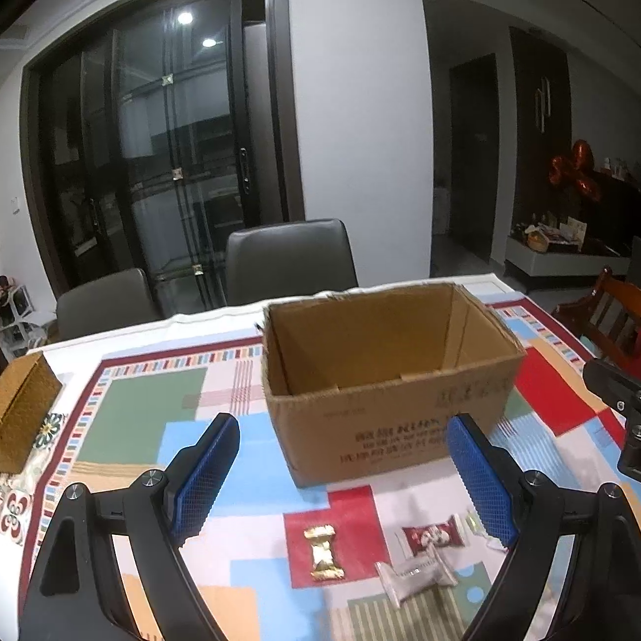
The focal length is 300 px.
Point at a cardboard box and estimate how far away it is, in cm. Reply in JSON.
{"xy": [367, 377], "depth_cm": 41.0}
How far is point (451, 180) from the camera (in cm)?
305.1
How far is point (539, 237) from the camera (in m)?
1.86
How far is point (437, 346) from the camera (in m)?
0.40
